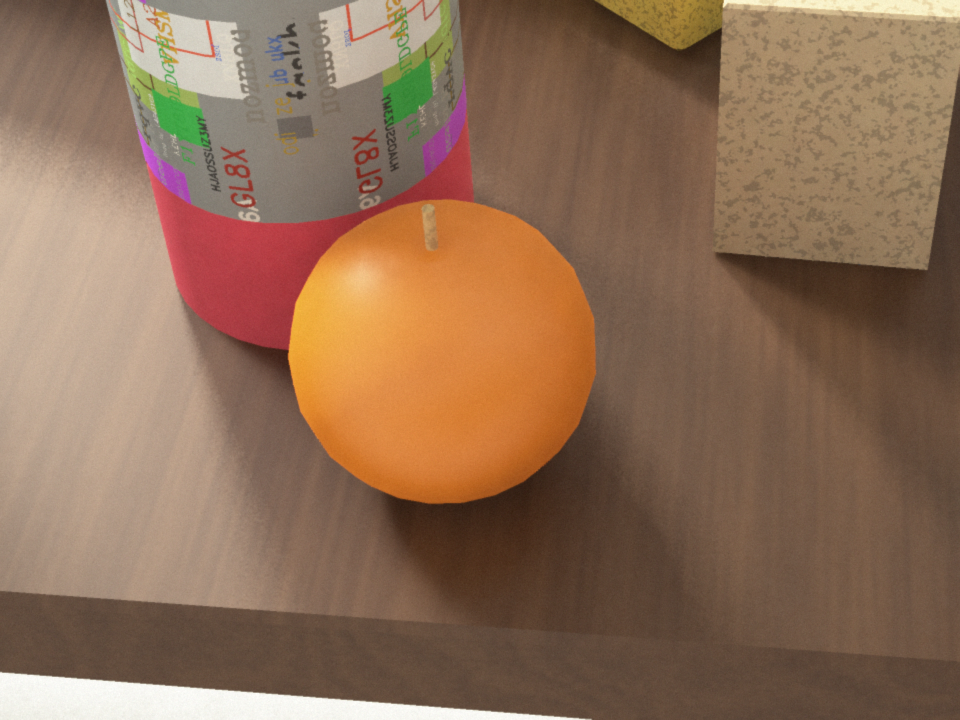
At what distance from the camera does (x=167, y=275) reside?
45.5cm

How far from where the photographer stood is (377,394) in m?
0.362

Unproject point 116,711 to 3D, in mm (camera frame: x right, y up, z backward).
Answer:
(-267, -258, -1360)

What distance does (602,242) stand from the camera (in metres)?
0.454

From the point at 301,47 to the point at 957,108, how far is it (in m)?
0.194

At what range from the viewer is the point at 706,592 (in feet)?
1.244

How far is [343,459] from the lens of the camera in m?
0.379

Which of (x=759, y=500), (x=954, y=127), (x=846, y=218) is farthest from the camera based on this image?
(x=954, y=127)

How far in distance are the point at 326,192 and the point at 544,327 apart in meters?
0.065

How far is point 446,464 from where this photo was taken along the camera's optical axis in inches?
14.47

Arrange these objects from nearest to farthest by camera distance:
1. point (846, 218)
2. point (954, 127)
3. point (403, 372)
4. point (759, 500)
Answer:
point (403, 372)
point (759, 500)
point (846, 218)
point (954, 127)

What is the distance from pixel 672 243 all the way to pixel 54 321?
5.94 inches

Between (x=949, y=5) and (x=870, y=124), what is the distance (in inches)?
1.29

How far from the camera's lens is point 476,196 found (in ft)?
1.539

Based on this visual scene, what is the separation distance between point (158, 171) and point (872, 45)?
15.9 cm

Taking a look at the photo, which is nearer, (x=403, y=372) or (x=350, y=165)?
(x=403, y=372)

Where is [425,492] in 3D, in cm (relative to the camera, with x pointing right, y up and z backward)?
(-1.1, -2.7, -37.6)

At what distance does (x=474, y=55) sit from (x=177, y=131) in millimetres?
135

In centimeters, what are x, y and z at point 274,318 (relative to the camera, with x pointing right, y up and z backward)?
(-4.7, 1.0, -42.8)

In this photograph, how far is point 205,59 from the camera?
0.376 m

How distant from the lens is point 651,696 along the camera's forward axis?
0.383 meters

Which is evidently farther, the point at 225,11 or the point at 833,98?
the point at 833,98
